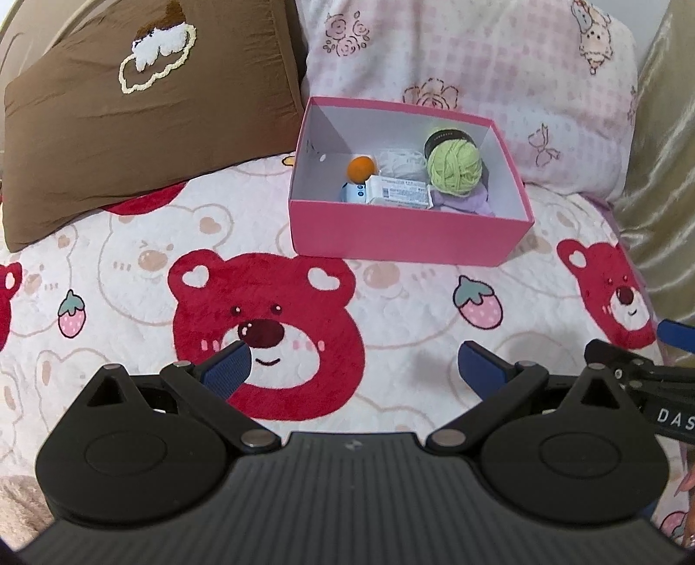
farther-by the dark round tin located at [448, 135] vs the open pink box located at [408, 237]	0.055 m
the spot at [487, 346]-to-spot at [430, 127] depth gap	0.084 m
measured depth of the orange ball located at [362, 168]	0.452 m
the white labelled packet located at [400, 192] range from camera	0.421 m
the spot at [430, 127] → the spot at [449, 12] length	0.189 m
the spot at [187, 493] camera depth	0.042 m
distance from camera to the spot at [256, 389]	0.327 m
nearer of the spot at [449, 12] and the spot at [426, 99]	the spot at [449, 12]
